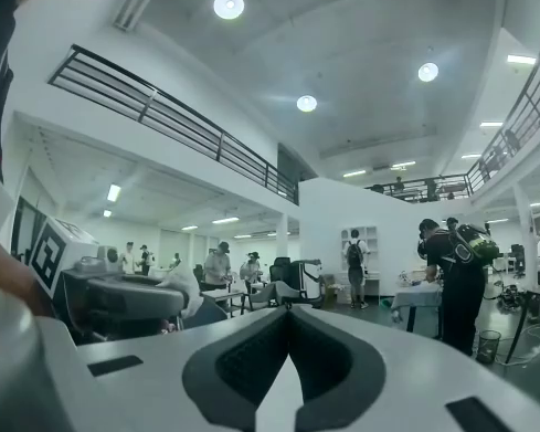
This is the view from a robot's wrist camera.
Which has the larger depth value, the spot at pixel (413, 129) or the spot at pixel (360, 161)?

I'd go with the spot at pixel (360, 161).

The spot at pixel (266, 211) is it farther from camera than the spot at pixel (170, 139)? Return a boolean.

True

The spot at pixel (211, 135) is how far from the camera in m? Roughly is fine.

About 3.9m from the camera.

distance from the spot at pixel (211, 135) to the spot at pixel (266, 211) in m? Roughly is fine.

Best guess: 2.7m.

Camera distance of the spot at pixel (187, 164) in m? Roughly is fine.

Roughly 3.3m.

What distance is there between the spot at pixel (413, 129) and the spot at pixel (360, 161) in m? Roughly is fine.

About 3.3m.

